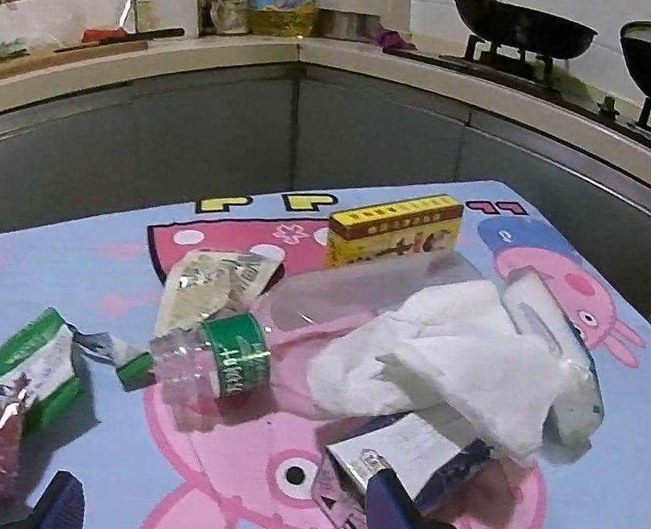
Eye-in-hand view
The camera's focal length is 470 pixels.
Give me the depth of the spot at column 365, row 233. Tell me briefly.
Somewhere near 12.8 inches.
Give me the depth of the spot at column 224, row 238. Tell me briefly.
Somewhere near 15.8 inches.
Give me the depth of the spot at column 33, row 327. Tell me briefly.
Somewhere near 9.9 inches.
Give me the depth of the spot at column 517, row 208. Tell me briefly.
Somewhere near 20.7 inches.
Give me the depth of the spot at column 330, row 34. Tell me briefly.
Somewhere near 45.5 inches.
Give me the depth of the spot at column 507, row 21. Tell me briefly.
Somewhere near 29.8 inches.
